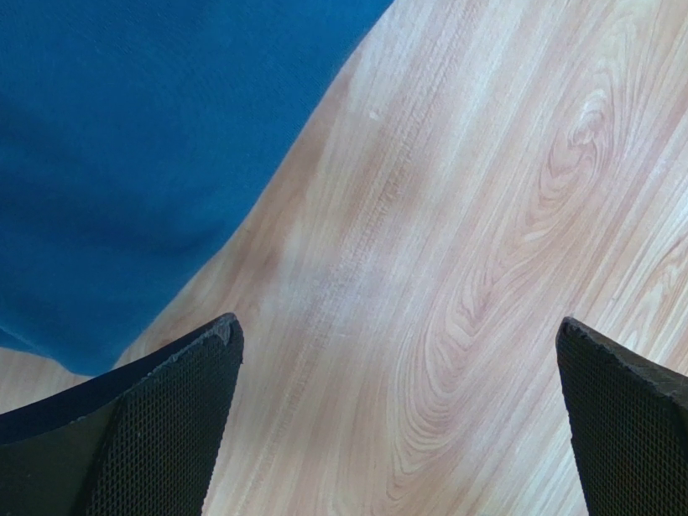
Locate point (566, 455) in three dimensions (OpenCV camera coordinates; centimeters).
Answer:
(11.2, 9.9, 26.3)

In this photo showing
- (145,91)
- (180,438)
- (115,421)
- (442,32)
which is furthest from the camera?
(442,32)

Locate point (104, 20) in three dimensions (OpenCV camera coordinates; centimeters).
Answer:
(-6.0, -6.0, 14.4)

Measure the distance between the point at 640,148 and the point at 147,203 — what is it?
188mm

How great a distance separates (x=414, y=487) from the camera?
0.238m

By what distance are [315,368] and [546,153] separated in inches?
4.69

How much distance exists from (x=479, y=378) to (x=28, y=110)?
0.183 meters

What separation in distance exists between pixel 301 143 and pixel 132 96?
0.162 feet

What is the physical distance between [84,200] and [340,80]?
0.267ft

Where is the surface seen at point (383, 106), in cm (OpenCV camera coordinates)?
(1.3, -4.9, 17.7)

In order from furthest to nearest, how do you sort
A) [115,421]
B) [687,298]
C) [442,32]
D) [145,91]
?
[687,298]
[442,32]
[145,91]
[115,421]

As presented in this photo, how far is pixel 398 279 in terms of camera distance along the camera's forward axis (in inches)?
7.89

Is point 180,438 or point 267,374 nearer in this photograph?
point 180,438

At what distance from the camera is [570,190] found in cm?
20.9

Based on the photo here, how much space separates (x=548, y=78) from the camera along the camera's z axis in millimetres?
191

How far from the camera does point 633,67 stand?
0.199 m

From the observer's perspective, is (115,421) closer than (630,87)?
Yes

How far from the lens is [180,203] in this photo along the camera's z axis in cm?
16.4

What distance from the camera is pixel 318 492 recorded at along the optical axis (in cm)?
22.3

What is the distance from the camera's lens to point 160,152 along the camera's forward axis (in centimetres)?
15.7

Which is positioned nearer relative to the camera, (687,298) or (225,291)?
(225,291)

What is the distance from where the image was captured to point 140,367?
0.110 m

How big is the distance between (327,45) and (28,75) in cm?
7.7
